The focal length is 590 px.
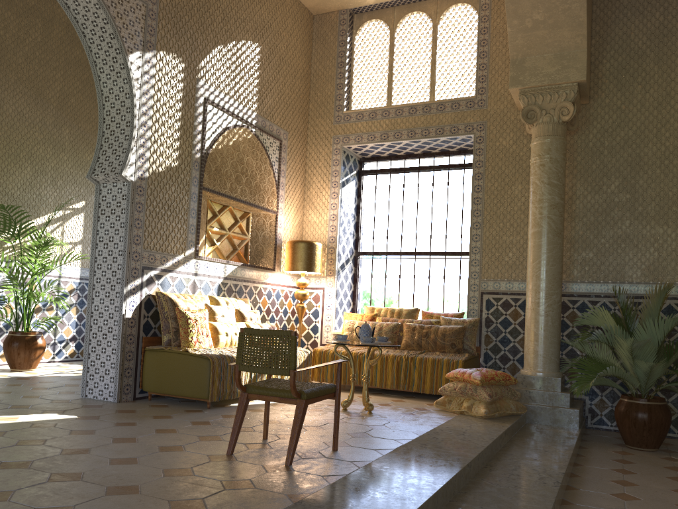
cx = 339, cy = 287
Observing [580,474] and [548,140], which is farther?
[548,140]

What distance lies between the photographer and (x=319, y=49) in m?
12.9

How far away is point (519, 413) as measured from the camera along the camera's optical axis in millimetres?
8820

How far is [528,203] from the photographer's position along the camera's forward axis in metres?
10.8

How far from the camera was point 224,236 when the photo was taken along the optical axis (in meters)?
10.7

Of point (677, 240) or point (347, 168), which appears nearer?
point (677, 240)

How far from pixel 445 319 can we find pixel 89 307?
610 centimetres

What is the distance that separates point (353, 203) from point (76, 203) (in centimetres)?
639

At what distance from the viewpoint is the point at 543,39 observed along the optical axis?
9611 mm

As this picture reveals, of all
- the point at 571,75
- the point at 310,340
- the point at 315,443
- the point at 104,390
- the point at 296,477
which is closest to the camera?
the point at 296,477

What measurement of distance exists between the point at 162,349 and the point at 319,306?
470cm

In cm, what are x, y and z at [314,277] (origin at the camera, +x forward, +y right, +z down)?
(1260, -53, -21)

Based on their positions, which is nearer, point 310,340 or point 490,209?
point 490,209

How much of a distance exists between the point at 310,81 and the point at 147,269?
6466 millimetres

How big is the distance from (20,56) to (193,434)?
10013 millimetres

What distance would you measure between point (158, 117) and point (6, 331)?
630 cm

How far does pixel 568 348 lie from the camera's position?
10326mm

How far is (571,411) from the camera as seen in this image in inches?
357

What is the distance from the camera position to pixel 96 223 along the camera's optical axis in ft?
27.9

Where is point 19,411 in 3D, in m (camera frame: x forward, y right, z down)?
(7.15, -3.90, 1.52)

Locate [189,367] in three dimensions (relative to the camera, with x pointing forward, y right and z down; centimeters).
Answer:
(808, -206, 110)

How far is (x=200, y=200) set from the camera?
964 centimetres

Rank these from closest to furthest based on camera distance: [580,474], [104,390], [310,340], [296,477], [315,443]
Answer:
[296,477] → [315,443] → [580,474] → [104,390] → [310,340]
